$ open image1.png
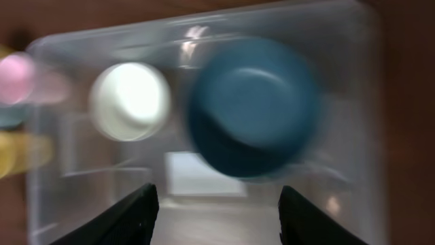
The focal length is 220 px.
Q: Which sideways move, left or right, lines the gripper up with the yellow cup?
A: left
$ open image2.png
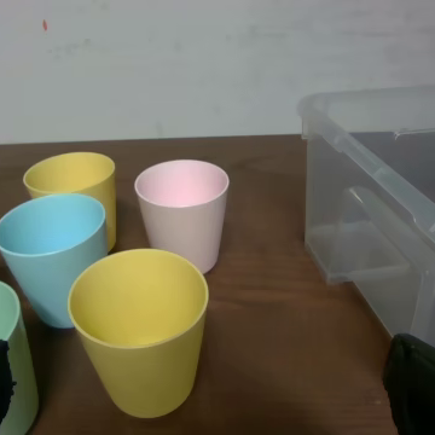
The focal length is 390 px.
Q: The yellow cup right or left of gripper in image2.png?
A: left
